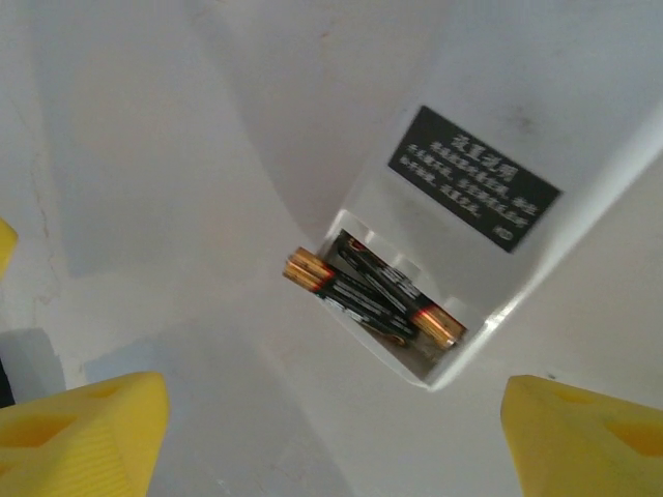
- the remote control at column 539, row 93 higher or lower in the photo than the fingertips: higher
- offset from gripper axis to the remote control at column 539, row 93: 4 centimeters to the right; 6 centimeters up
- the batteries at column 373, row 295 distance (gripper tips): 3 centimeters
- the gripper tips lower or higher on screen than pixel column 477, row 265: lower
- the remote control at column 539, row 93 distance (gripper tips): 8 centimeters
